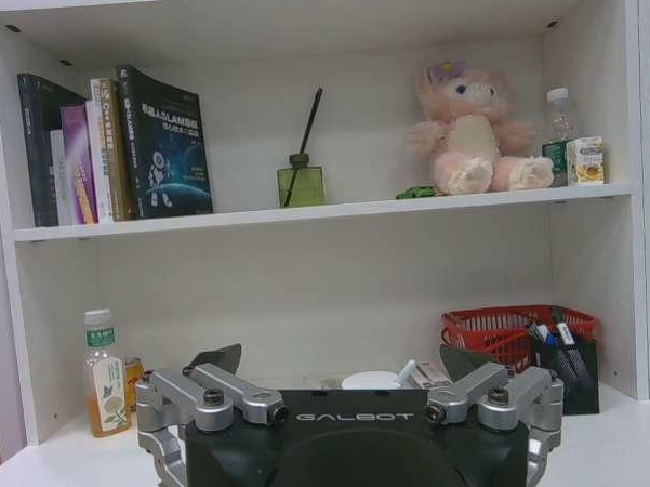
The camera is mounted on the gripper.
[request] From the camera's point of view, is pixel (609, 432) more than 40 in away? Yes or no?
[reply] No
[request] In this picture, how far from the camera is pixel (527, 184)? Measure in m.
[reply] 0.697 m
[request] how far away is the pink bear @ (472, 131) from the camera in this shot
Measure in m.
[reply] 0.773 m
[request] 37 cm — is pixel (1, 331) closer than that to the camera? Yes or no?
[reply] No
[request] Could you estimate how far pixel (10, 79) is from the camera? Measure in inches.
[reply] 26.6 in
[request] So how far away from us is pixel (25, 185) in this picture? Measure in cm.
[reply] 68.6 cm
